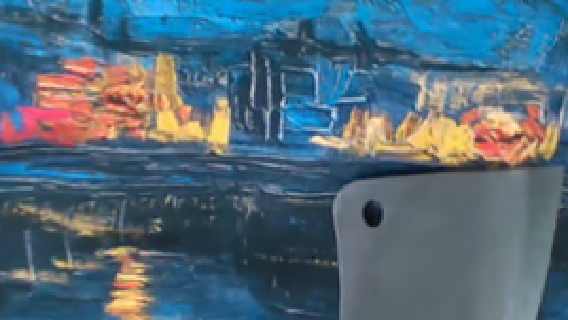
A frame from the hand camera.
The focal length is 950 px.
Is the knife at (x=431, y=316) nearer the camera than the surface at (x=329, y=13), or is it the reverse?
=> surface at (x=329, y=13)
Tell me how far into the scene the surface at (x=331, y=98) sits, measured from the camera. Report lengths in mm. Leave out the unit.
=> 343
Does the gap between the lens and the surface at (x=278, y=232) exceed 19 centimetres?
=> Yep
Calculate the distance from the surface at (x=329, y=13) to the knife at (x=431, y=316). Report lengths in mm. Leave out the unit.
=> 139
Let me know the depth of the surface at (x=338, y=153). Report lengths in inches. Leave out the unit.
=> 13.9
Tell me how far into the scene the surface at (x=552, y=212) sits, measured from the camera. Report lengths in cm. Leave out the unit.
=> 36.5
